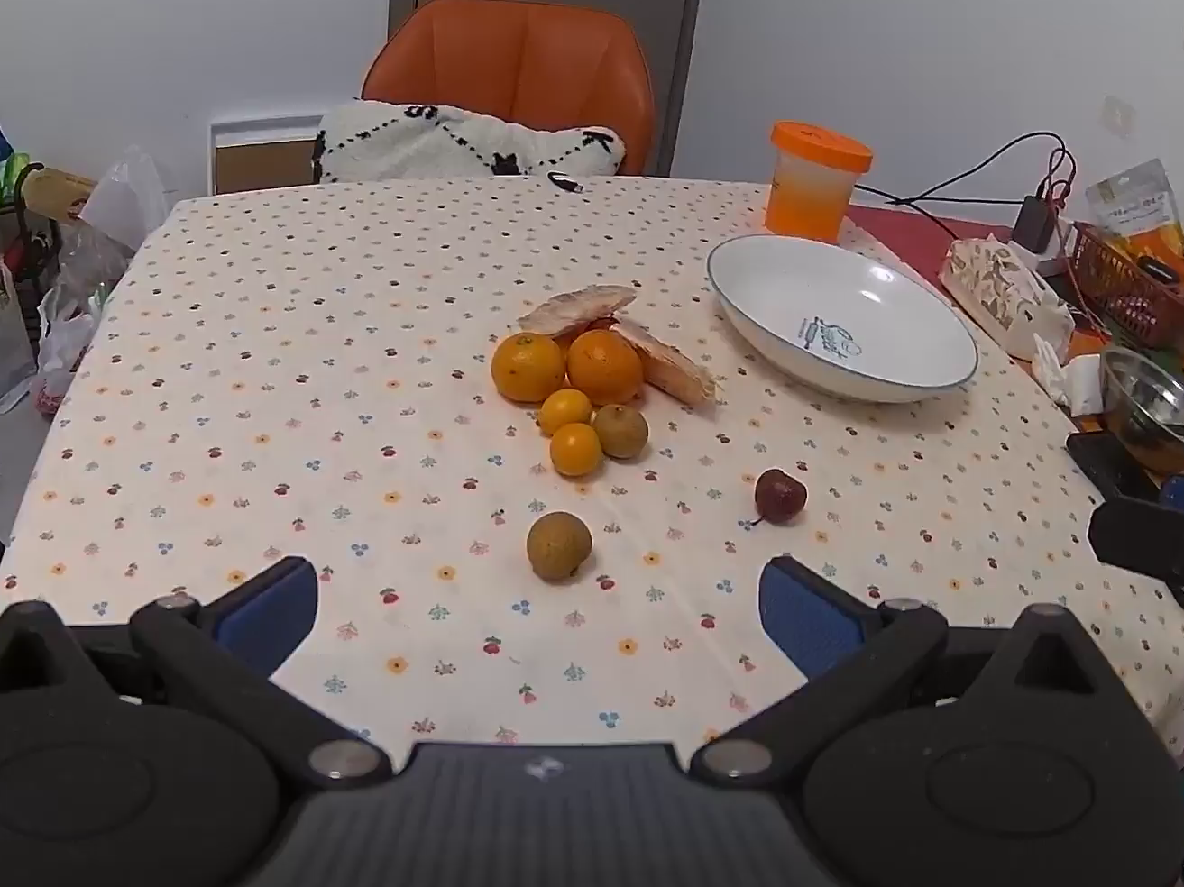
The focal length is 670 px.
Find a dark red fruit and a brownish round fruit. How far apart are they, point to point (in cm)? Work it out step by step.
Dark red fruit: at (781, 494), depth ≈ 29.7 cm
Brownish round fruit: at (621, 429), depth ≈ 32.1 cm
Difference in the image plane ≈ 7.9 cm
Depth difference = 32.1 - 29.7 = 2.4 cm
Total distance = √(difference in the image plane² + depth difference²) = √(7.9² + 2.4²) = 8.3 cm
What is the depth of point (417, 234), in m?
0.52
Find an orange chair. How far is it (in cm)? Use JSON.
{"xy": [513, 73], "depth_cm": 101.2}
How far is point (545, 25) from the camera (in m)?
0.99
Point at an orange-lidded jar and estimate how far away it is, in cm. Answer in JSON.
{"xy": [815, 190], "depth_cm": 56.5}
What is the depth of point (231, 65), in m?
1.44
